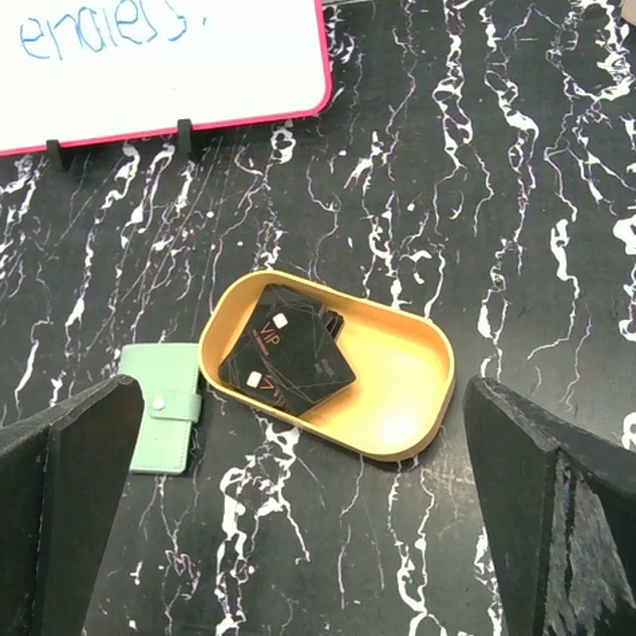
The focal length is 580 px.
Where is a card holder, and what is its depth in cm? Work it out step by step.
Pixel: (160, 364)
Endpoints: (157, 343), (167, 473)
Size in the image = sqrt((167 - 157)**2 + (473 - 343)**2) = 130 px
Physical size ~ 10.7 cm
Depth = focal length * physical size / size in the image = 580 * 10.7 / 130 = 47.7 cm
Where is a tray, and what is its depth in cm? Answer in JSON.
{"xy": [380, 418], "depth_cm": 42.8}
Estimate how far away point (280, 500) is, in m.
0.43
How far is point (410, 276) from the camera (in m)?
0.47
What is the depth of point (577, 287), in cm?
43.4
